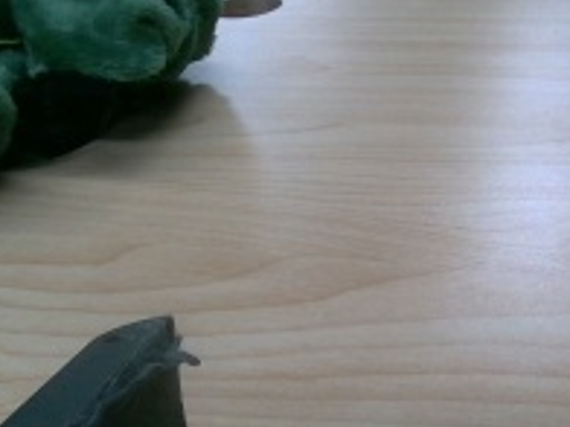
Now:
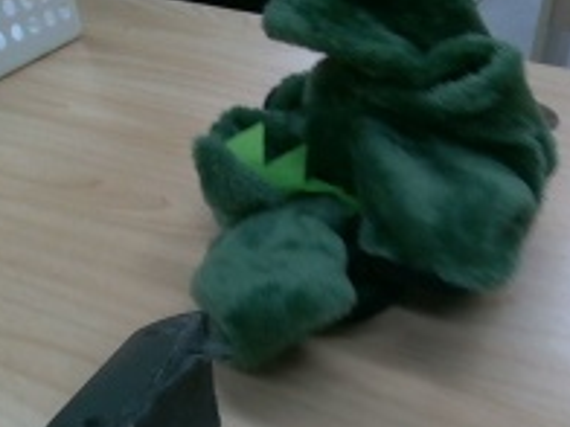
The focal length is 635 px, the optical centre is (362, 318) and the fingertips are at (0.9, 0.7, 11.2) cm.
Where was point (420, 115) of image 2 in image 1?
out of view
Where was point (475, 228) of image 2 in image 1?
[107, 29]
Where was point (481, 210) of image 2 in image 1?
[108, 13]
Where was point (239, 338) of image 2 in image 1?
out of view
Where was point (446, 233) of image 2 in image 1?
[81, 36]
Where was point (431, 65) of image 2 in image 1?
out of view
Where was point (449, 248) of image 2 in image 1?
[84, 47]
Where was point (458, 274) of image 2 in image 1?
[94, 66]
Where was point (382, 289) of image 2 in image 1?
[75, 122]
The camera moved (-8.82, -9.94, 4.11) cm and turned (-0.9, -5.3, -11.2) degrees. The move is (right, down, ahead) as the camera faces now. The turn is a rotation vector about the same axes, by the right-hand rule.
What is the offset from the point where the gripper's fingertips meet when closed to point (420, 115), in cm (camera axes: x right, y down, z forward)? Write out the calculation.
In image 1: out of view, so can't triangulate
Estimated depth: about 21.0 cm
Right of the camera = (x - centre x) * depth / focal length = (420 - 362) * 21.0 / 635 = 1.9 cm
Down from the camera = (y - centre y) * depth / focal length = (115 - 318) * 21.0 / 635 = -6.7 cm
From the fingertips = (right, down, depth) - fingertips = (1.9, -6.7, 21.0) - (0.9, 0.7, 11.2) = (1.0, -7.4, 9.8) cm
Between the fingers? no
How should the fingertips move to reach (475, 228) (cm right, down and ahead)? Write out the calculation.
In image 1: (107, 29)
Lens distortion: small
Corrected for the turn = (107, 29) rotated by (0.9, 5.3, 11.2) degrees = (231, -12)
Parallax in x = 231 - 475 = -244 px
Pixels from centre = 231 - 362 = -131 px
Depth = (focal length * move right - pixels from centre * move ahead) / parallax = (635 * (-8.82) - (-131) * 4.11) / (-244) = (-5600.7 - (-538.41)) / (-244) = -5062.29 / (-244) = 20.7 cm
Right of the camera = (x - centre x) * depth / focal length = (475 - 362) * 20.7 / 635 = 3.7 cm
Down from the camera = (y - centre y) * depth / focal length = (228 - 318) * 20.7 / 635 = -2.9 cm
From the fingertips = (right, down, depth) - fingertips = (3.7, -2.9, 20.7) - (0.9, 0.7, 11.2) = (2.8, -3.6, 9.5) cm
Between the fingers? no
